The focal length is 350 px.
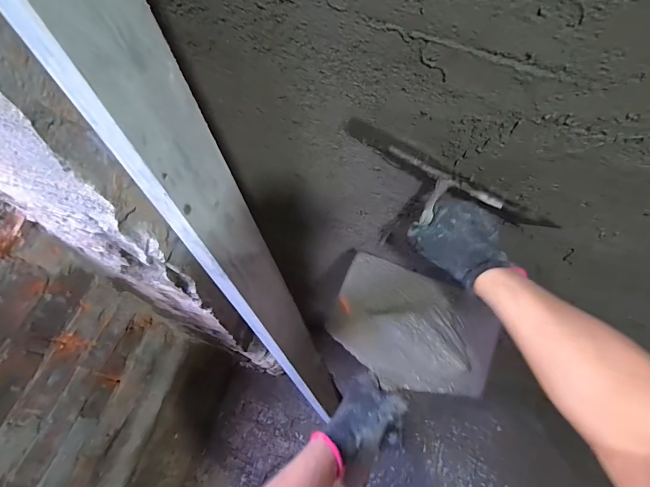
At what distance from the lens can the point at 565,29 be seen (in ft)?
1.023

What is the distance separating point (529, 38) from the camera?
324 mm

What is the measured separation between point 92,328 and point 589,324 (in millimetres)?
932

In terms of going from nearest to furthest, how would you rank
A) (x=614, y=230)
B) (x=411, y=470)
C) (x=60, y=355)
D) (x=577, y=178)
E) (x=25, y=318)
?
(x=577, y=178), (x=614, y=230), (x=25, y=318), (x=60, y=355), (x=411, y=470)

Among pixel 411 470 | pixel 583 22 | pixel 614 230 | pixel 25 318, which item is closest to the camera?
pixel 583 22

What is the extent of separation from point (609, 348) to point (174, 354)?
121.4 cm

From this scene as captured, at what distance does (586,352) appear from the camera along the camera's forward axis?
304 mm

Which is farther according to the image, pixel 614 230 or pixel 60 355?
pixel 60 355

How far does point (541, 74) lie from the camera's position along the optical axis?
0.348 meters

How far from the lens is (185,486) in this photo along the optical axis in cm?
113.2

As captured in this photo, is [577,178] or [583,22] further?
[577,178]

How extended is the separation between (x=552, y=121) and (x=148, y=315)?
1.040 m

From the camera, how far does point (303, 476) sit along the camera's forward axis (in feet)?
1.272

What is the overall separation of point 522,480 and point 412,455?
0.375 metres

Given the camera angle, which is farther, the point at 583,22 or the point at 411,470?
the point at 411,470

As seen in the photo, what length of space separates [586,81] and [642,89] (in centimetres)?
4.8

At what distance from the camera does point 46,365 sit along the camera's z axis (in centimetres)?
71.6

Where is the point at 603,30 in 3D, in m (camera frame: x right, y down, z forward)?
(0.238, -0.183, 0.303)

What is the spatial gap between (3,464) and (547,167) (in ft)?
3.432

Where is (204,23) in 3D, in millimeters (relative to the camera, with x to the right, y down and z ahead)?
(-139, -253, 407)

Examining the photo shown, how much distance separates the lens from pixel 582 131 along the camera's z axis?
38.4 centimetres

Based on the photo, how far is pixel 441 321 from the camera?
543mm

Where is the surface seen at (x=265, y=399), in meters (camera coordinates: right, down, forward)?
(-0.219, 0.574, 1.299)
